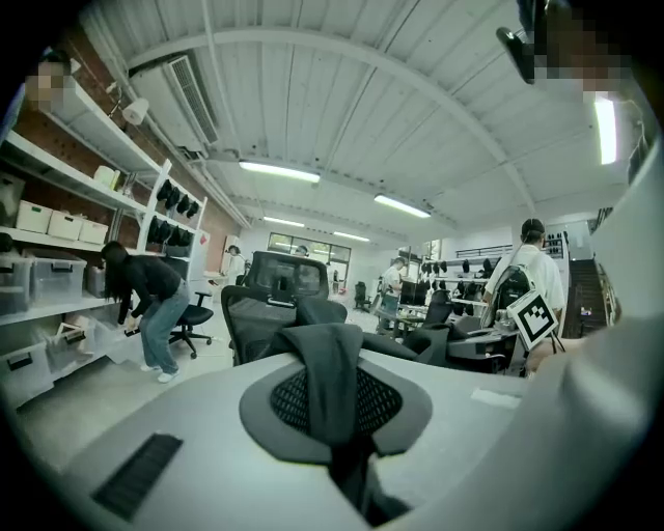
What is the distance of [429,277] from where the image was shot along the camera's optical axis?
3459 mm

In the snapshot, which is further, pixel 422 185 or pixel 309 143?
pixel 422 185

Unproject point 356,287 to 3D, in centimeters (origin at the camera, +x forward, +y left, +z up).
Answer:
(534.7, -86.7, -74.8)

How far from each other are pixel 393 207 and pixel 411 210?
0.881 m

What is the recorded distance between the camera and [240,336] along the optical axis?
0.588 metres

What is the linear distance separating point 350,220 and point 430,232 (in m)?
2.562

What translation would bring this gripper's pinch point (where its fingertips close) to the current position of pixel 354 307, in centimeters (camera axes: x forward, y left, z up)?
(517.0, -78.6, -137.5)

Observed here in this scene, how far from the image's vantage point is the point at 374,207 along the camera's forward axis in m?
3.663

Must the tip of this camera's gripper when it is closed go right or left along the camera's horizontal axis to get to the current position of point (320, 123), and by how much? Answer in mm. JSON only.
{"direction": "left", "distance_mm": 150}

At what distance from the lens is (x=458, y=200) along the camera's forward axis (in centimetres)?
250.2

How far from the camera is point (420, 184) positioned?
94.14 inches

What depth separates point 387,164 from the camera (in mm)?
2130

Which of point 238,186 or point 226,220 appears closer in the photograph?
point 238,186

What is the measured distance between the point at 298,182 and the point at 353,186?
1.195 metres

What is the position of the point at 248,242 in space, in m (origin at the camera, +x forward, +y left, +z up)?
(4.989, 2.841, 0.830)

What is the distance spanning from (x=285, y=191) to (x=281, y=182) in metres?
0.406

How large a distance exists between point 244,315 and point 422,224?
4671 mm

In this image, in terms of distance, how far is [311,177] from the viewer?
2.220 metres

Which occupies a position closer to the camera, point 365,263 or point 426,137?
point 426,137

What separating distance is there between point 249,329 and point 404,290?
311.8 centimetres

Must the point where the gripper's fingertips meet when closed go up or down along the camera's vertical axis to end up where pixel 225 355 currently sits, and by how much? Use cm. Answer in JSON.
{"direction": "down", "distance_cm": 101.3}

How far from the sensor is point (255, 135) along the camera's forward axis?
1770 millimetres

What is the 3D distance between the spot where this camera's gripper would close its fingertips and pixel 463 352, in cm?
23.1

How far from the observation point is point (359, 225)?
4.835 meters

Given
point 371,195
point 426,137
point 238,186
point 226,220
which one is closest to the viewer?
point 426,137

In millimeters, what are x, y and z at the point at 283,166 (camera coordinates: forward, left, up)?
(2039, 702, 1480)

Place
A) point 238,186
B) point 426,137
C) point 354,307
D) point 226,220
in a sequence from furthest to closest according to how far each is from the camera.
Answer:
point 354,307
point 226,220
point 238,186
point 426,137
